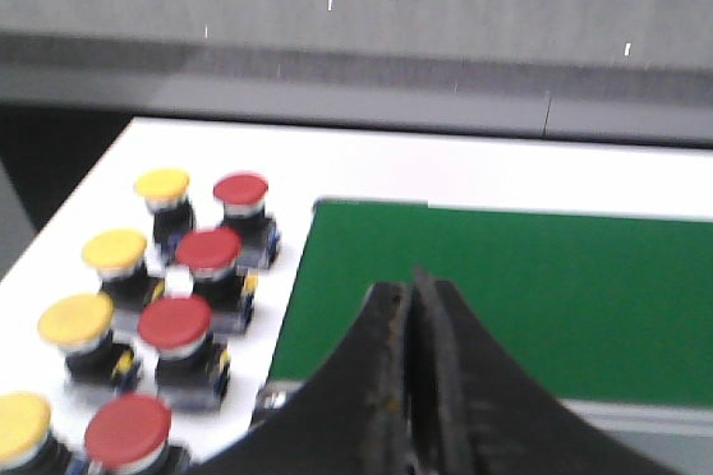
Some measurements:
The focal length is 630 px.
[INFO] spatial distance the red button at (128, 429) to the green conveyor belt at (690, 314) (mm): 302
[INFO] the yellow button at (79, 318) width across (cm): 4
